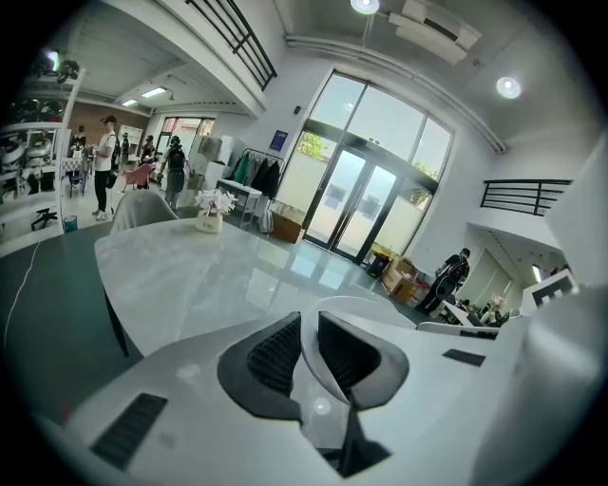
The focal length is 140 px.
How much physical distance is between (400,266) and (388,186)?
181.8 cm

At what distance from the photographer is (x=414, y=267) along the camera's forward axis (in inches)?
103.16

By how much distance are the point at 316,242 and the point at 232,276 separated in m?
3.099

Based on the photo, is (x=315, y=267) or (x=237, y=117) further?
(x=237, y=117)

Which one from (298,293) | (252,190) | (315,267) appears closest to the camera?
(298,293)

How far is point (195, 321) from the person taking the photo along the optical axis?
0.233 m

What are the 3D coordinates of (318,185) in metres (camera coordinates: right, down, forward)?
(0.267, -1.301, 3.135)

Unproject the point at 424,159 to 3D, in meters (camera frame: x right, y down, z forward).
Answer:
(2.806, -1.985, 2.586)

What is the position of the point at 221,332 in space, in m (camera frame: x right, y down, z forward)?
(-0.176, 0.187, 0.243)

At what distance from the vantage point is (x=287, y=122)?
2.557m

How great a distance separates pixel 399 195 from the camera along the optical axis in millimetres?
2929

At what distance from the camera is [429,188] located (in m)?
2.719

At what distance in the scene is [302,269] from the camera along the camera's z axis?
0.647 m

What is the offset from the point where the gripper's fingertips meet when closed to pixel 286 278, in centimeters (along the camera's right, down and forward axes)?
(-8.6, 8.4, 41.9)

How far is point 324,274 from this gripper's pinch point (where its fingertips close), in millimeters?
586

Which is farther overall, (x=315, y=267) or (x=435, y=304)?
(x=435, y=304)

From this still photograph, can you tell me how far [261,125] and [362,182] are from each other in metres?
2.624

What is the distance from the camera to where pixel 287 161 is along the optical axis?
300.8 cm

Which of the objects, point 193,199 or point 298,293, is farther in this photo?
point 193,199

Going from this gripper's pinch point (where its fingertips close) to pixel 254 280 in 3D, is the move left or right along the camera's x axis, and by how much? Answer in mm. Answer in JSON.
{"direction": "left", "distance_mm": 179}

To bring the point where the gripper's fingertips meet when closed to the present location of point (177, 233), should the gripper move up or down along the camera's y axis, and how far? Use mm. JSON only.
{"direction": "up", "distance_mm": 87}

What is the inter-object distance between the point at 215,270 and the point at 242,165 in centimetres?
292.7

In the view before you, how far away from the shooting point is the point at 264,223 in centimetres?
273.3

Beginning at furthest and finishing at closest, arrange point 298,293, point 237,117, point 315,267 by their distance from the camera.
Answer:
1. point 237,117
2. point 315,267
3. point 298,293

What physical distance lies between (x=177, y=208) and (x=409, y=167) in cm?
523.8

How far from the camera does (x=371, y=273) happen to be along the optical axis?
124.19 inches

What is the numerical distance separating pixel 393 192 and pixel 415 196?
59.4 cm
